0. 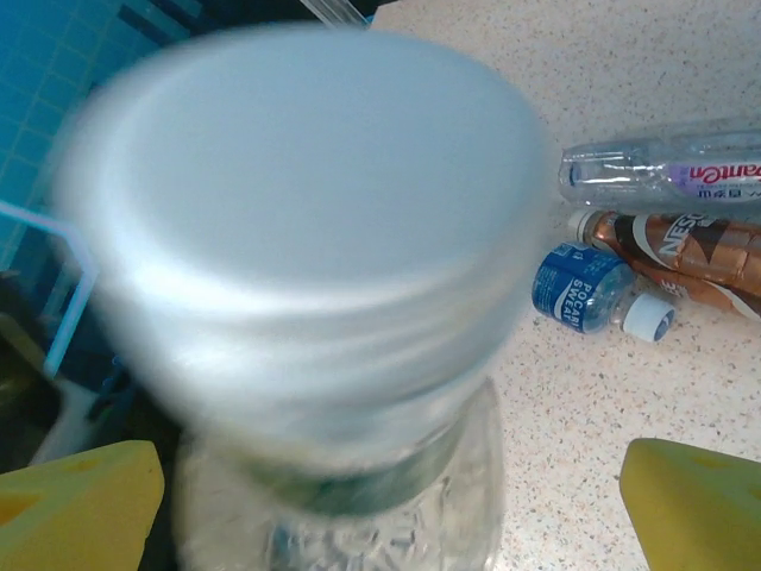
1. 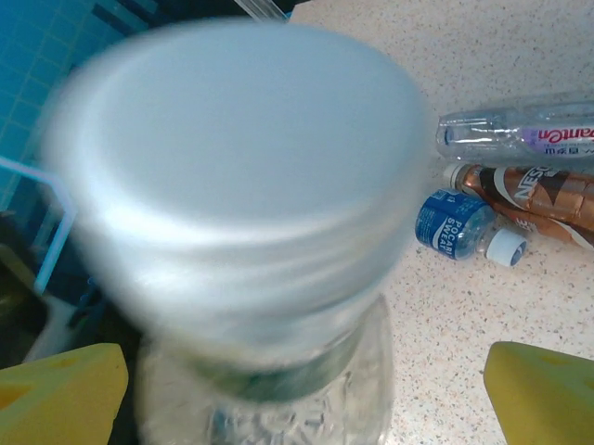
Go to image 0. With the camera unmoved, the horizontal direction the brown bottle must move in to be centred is left.
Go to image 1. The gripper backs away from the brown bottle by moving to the left.
